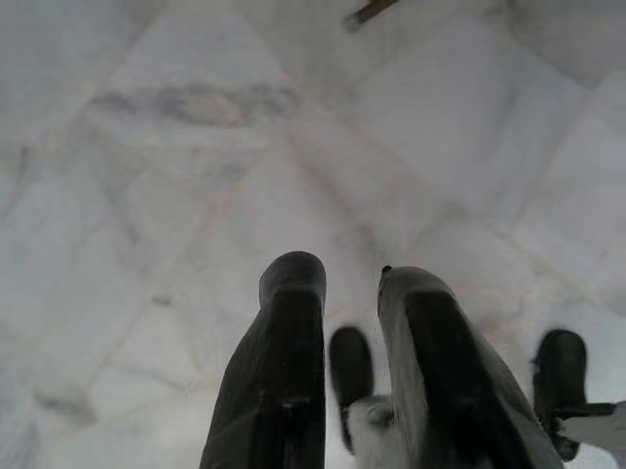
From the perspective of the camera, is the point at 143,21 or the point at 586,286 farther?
the point at 143,21

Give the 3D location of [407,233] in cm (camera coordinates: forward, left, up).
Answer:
(65.8, -15.3, 0.2)

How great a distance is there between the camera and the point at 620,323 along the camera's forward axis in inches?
24.39

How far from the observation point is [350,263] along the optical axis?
0.661m

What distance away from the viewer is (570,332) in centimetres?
62.1

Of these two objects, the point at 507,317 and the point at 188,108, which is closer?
the point at 507,317

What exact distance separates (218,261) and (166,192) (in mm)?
155

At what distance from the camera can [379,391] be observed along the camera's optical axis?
63.8 cm

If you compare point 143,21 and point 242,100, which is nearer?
point 242,100

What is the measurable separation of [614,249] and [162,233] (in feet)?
2.484

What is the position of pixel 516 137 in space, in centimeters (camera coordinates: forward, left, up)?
(66.6, -34.3, 16.6)

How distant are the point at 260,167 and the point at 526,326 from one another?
0.514 meters

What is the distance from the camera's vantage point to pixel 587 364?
616mm

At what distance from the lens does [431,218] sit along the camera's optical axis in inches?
25.87

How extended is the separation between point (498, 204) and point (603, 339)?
0.880 ft

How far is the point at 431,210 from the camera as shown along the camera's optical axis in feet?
2.160

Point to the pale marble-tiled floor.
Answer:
(177, 147)

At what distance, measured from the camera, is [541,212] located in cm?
64.6
